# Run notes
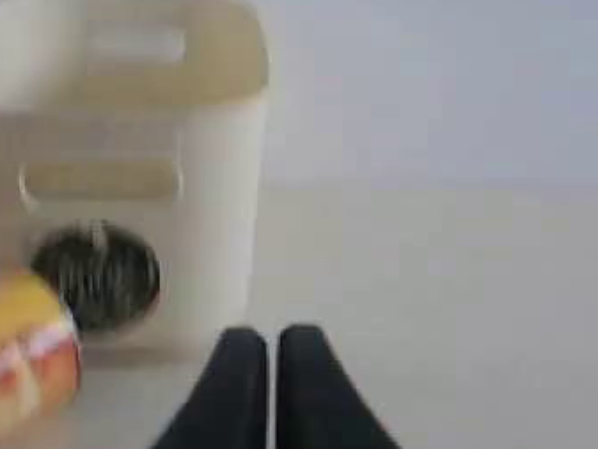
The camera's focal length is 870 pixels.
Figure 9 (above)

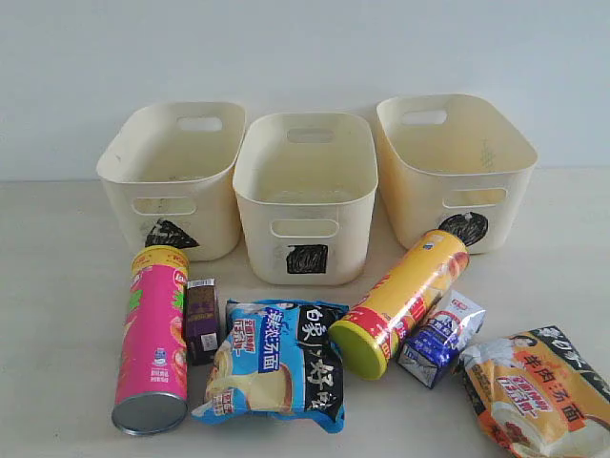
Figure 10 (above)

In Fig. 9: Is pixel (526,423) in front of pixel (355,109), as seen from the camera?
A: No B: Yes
B
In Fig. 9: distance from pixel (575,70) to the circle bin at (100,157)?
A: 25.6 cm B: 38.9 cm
B
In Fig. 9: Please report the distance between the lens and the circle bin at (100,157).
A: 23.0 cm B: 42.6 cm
B
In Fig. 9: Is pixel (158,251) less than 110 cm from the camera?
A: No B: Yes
B
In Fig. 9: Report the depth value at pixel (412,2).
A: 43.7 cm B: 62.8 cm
B
